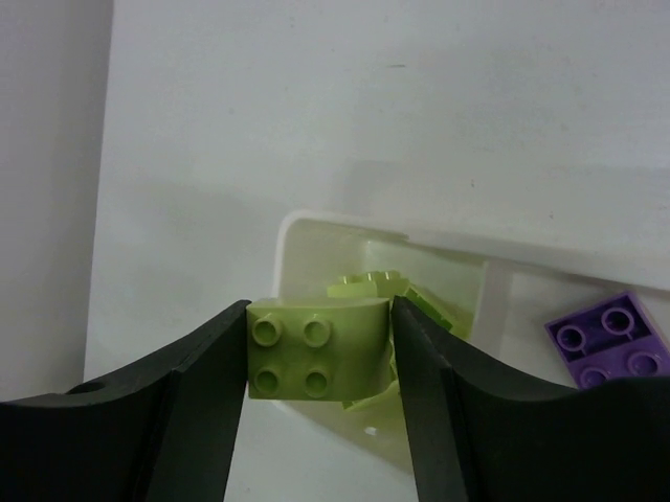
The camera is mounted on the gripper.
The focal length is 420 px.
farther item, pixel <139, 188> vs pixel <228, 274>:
Pixel <139, 188>.
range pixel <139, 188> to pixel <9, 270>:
232 millimeters.
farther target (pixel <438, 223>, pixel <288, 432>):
Pixel <288, 432>.
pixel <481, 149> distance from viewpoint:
198 millimeters.
